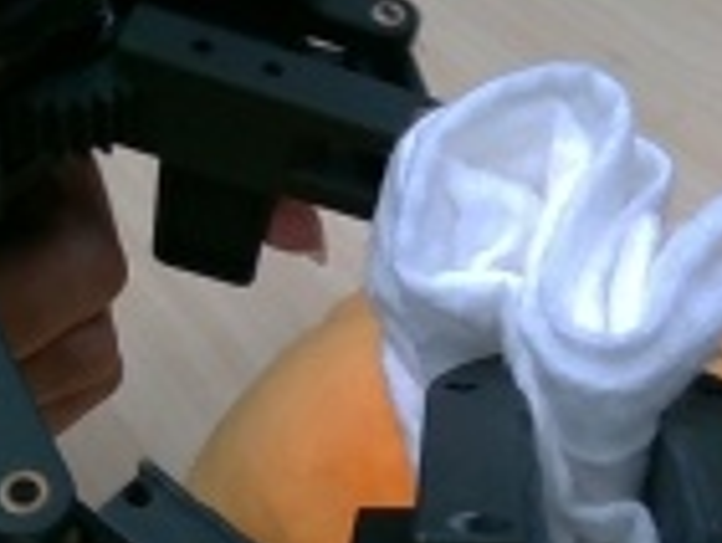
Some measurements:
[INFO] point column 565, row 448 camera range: 9 centimeters
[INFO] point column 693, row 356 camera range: 9 centimeters
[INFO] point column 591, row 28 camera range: 46 centimeters
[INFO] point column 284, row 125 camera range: 16 centimeters
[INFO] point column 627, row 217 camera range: 10 centimeters
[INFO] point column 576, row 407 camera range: 9 centimeters
